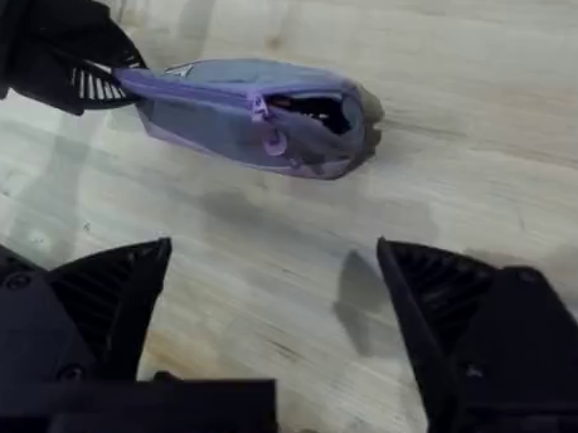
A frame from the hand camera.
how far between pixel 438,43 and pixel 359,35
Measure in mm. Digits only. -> 64
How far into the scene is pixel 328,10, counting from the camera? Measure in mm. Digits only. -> 392
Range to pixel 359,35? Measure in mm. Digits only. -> 379
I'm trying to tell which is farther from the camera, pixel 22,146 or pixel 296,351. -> pixel 22,146
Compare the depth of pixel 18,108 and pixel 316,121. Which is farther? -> pixel 18,108
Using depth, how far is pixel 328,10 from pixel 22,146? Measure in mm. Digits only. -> 401
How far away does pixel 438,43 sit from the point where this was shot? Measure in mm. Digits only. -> 354
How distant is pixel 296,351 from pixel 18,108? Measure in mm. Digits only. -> 452
